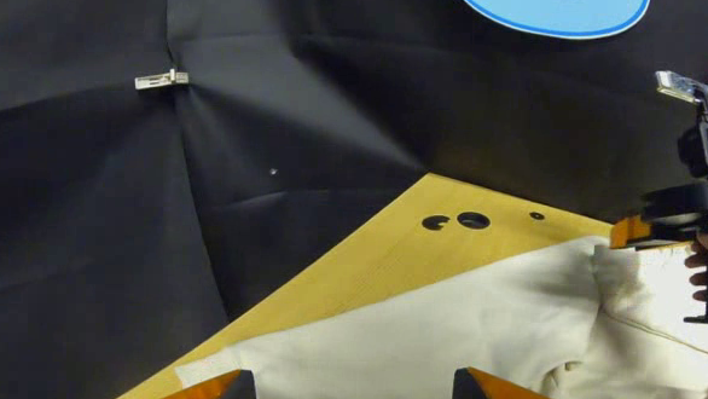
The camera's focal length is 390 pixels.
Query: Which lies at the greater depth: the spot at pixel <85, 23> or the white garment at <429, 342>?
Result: spot at pixel <85, 23>
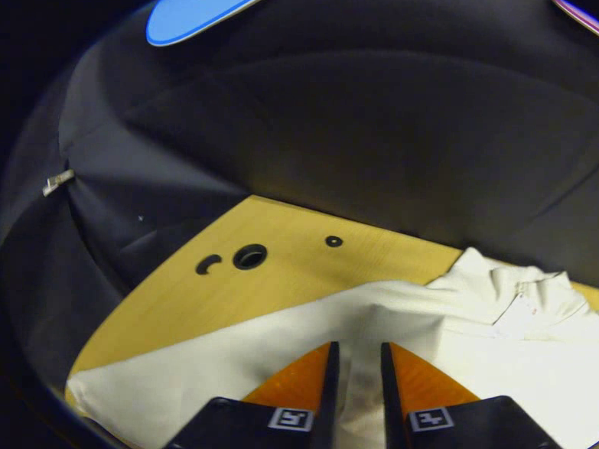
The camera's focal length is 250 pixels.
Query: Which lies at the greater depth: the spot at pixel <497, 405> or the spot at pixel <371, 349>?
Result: spot at pixel <371, 349>
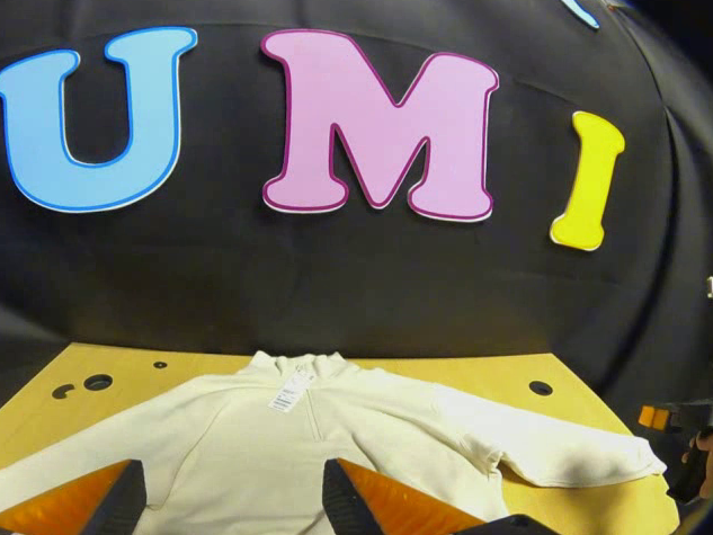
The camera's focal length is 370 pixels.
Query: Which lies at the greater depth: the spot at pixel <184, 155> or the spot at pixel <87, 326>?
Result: spot at pixel <87, 326>
